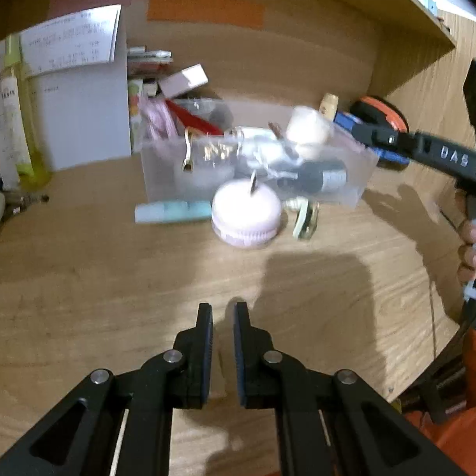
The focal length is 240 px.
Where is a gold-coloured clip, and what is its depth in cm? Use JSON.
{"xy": [305, 222], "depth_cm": 21.1}
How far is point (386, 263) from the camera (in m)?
0.212
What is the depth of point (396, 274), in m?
0.202
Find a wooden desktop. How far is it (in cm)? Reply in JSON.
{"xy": [131, 278], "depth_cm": 17.1}
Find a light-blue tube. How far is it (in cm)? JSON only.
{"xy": [172, 211], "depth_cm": 21.0}
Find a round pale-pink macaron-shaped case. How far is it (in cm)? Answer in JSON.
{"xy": [246, 214], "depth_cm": 18.4}
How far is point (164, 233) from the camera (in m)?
0.206
